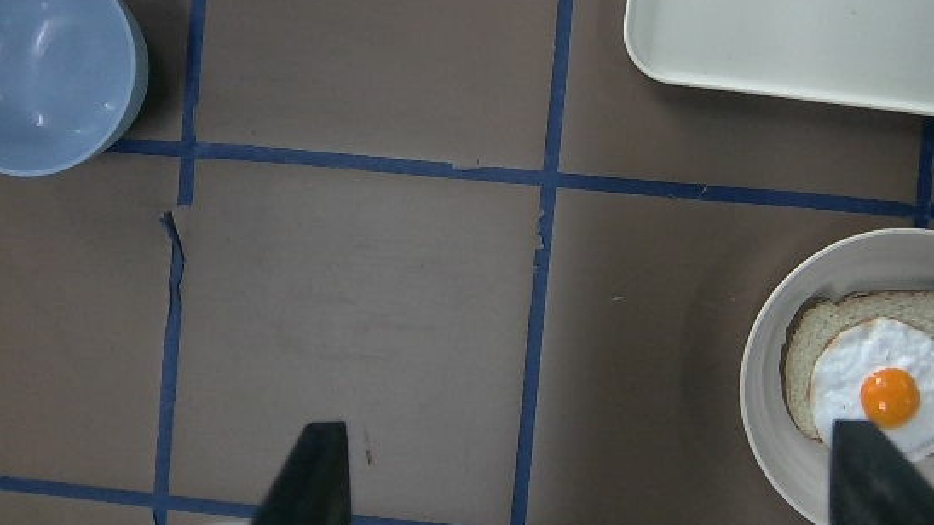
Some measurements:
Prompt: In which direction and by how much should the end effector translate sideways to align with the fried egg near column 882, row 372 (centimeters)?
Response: 20.6 cm to the right

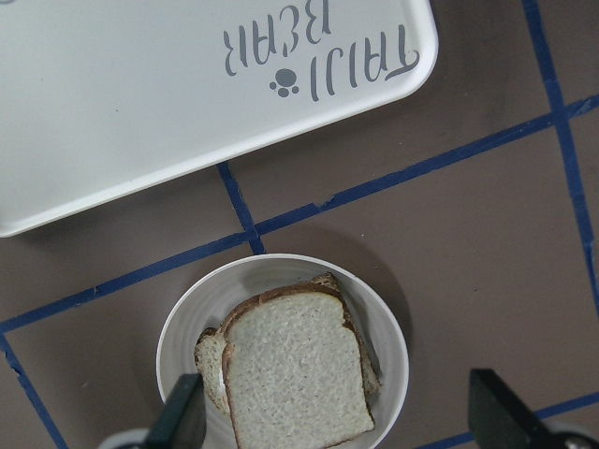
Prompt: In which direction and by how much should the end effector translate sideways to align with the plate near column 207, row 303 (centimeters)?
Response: 8.7 cm to the left

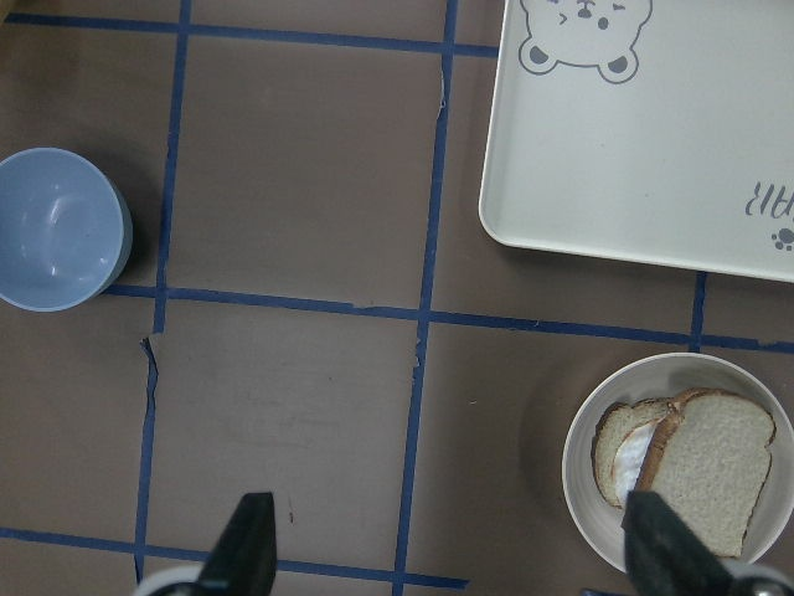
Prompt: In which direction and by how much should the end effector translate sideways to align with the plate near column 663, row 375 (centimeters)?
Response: 21.5 cm to the right

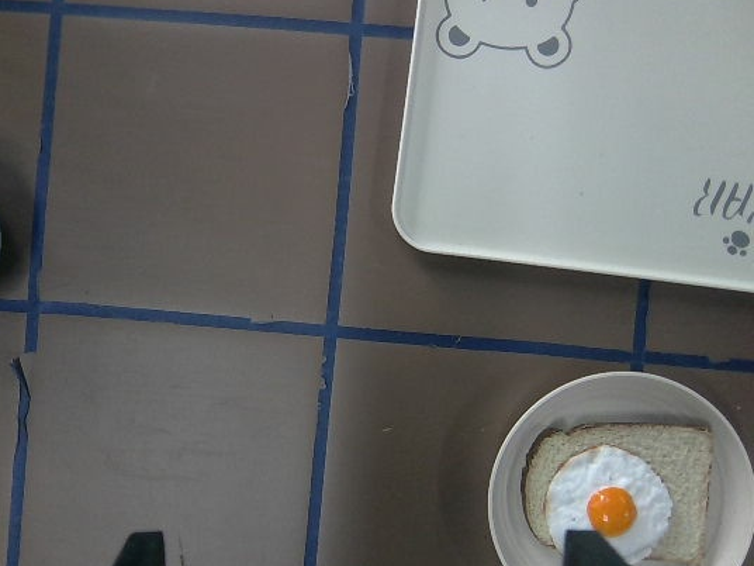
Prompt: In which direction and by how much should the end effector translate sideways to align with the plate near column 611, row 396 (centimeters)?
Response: 21.7 cm to the right

